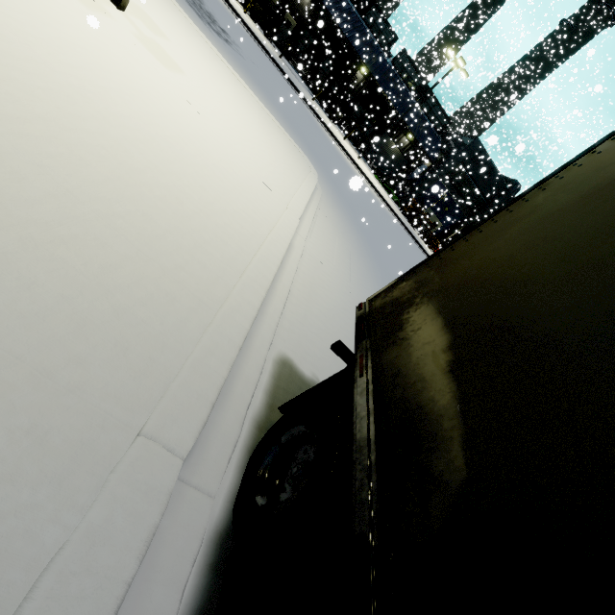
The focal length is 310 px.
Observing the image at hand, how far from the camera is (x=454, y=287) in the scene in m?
2.21

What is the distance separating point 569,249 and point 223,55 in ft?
43.3

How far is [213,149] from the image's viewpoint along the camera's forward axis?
16.1ft

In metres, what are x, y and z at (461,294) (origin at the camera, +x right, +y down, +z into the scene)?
(1.05, -0.09, 2.09)

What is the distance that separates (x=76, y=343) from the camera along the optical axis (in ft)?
6.01

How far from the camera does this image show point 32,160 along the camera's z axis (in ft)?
7.49

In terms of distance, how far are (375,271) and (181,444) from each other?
860 centimetres

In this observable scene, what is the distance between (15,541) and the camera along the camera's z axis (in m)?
1.24

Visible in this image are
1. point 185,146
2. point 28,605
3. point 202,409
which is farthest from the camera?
point 185,146

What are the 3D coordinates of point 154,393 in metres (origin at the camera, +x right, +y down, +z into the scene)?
(-0.99, 0.56, 1.99)

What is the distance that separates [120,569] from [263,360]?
2.02 m

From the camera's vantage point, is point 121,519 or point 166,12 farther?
point 166,12

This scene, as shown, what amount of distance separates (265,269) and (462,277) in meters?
2.38

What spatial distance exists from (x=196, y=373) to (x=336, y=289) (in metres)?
4.34

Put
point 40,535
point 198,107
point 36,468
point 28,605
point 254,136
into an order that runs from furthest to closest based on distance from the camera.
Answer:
point 254,136
point 198,107
point 36,468
point 40,535
point 28,605

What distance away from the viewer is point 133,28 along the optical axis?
5215 mm

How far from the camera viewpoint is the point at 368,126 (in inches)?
1561

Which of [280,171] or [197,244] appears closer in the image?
[197,244]

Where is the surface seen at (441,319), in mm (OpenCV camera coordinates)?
(897, 80, 2059)

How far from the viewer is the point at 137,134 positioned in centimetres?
353

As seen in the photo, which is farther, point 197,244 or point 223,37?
point 223,37

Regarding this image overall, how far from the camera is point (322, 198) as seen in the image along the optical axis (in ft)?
32.4

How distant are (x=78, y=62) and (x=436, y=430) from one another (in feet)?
16.4
